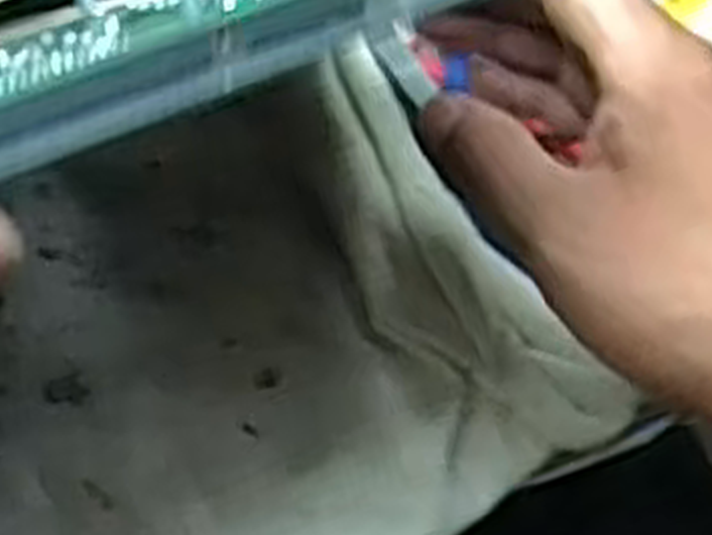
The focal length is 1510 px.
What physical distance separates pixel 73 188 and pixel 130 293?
40 millimetres

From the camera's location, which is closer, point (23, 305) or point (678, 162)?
point (678, 162)

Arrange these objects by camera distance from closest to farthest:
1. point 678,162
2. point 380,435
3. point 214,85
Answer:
point 214,85
point 678,162
point 380,435

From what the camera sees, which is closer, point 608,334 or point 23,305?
point 608,334

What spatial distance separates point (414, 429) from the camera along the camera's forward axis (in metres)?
0.41

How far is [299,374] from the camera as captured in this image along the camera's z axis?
420 mm

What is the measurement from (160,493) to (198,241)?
8.0 centimetres

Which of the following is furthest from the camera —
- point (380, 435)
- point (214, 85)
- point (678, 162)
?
point (380, 435)

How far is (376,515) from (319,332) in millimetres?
53

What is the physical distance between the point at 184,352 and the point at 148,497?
0.04 m

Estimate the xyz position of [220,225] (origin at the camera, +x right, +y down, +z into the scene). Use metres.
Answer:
(-0.040, -0.013, 0.447)

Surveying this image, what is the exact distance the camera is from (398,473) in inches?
16.11

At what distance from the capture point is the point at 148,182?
1.486ft

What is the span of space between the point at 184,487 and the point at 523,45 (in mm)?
153

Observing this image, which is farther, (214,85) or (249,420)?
(249,420)

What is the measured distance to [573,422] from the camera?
0.42 meters

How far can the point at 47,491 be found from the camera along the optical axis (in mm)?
396

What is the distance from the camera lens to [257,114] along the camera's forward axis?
0.46 meters

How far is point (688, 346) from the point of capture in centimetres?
35.1

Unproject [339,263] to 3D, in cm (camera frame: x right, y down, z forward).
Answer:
(-0.5, -0.1, 43.2)

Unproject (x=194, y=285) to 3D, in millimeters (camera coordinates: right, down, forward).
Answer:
(-47, 5, 436)

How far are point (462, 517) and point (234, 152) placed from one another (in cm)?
12.8

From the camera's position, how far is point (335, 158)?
44.2cm
